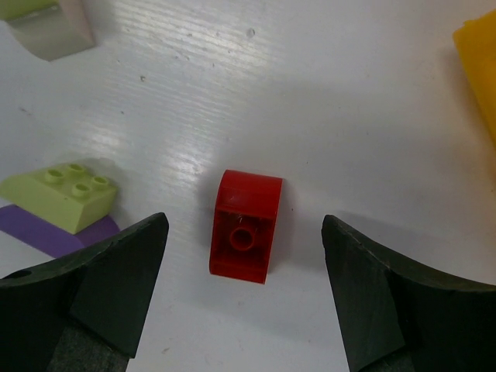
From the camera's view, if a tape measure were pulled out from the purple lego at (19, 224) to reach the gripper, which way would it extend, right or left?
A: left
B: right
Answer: B: right
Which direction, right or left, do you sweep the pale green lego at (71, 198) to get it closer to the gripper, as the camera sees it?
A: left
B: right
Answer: B: right
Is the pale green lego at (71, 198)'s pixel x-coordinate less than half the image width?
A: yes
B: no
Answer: A: yes
